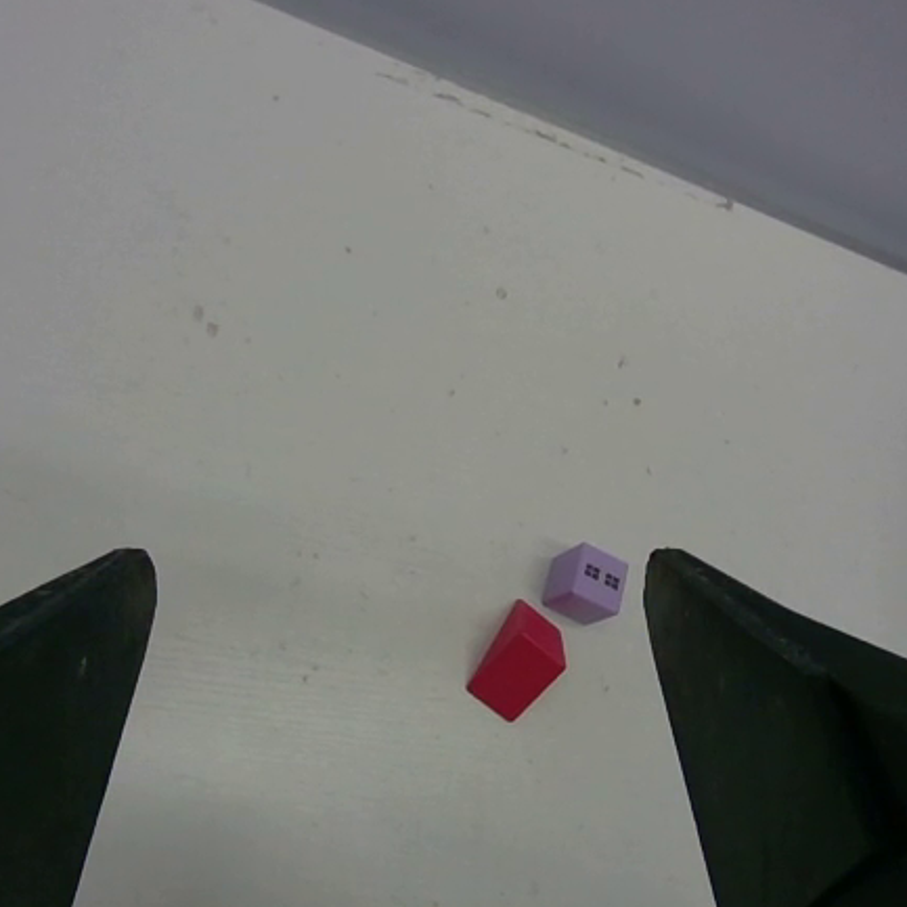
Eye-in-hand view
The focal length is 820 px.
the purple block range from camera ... 42 centimetres
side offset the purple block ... 8 centimetres right
